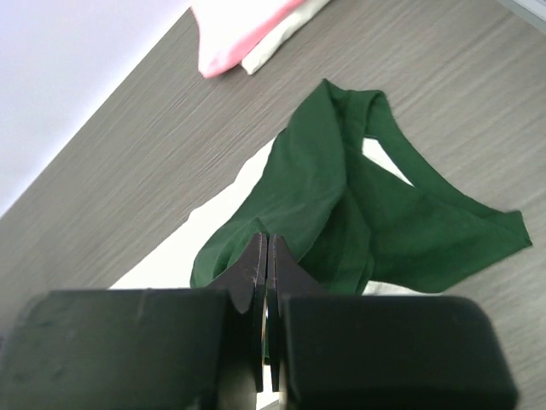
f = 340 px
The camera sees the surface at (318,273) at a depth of 11.9 in.
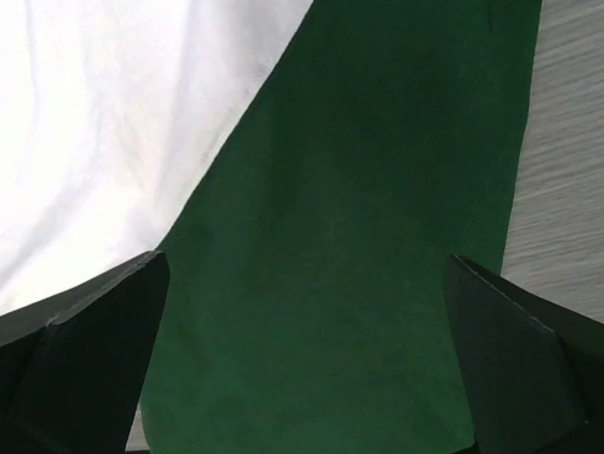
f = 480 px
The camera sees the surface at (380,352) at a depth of 9.7 in.
